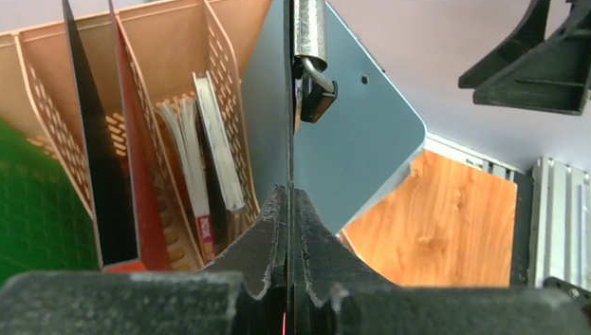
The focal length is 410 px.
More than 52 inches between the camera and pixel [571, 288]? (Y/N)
N
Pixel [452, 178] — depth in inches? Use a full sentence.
From where the picture was taken, pixel [452, 178] is about 25.3 inches away.
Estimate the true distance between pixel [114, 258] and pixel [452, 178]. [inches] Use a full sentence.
The segment joining pixel [114, 258] and pixel [452, 178] has a length of 21.5 inches.
